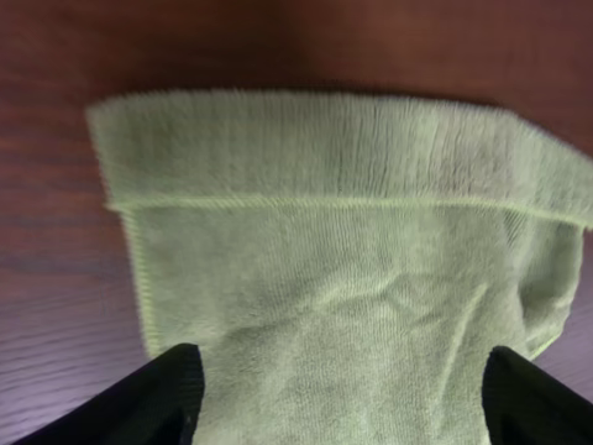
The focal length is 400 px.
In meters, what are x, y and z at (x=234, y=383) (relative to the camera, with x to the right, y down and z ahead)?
(-0.028, 0.073, 0.186)

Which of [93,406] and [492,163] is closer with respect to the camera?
[93,406]

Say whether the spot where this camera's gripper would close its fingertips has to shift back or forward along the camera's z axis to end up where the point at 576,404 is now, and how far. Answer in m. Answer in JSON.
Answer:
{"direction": "back", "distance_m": 0.034}

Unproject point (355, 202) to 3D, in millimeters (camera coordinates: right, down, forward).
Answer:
(29, -10, 192)

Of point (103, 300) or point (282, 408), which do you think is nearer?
point (103, 300)

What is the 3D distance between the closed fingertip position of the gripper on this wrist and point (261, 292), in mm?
96

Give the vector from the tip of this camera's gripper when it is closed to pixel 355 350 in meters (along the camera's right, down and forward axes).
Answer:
(0.021, 0.031, 0.106)

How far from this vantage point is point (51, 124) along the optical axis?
160mm

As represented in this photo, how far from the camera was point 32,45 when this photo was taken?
0.157m

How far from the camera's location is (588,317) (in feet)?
0.876

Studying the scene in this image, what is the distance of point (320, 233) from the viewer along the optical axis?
19.0cm

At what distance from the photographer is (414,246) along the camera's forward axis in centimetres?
20.6

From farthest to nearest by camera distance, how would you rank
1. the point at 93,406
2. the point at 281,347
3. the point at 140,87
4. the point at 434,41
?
1. the point at 434,41
2. the point at 281,347
3. the point at 140,87
4. the point at 93,406

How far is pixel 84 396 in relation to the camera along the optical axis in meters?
0.169

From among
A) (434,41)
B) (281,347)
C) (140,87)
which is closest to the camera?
(140,87)

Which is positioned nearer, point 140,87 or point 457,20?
point 140,87

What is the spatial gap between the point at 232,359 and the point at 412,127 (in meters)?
0.137

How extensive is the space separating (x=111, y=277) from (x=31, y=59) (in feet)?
0.281

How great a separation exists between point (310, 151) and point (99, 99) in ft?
0.281

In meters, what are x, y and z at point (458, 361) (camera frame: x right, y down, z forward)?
(0.085, 0.073, 0.202)

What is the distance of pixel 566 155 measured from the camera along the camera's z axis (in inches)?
8.68

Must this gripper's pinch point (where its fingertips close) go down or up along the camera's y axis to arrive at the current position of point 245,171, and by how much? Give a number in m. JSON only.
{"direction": "up", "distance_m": 0.056}

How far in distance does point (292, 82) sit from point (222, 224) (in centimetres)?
7.3

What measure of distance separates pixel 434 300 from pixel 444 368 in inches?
1.43

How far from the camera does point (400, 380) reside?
8.20 inches

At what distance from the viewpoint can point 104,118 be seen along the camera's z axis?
0.154m

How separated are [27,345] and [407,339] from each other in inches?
6.57
